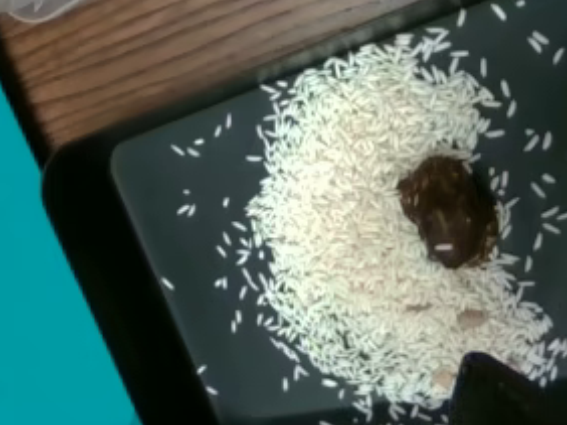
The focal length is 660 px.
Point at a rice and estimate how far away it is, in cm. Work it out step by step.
Position in the image: (364, 299)
Edge pixels: (345, 59), (430, 406)
Size in pixels = √((430 - 345)² + (406 - 59)²) = 357 px
True size ≈ 15.0 cm
Depth = focal length × true size / size in pixels = 660 × 15.0 / 357 = 27.7 cm
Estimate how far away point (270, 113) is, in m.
0.268
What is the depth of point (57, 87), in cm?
30.9
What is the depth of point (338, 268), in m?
0.272
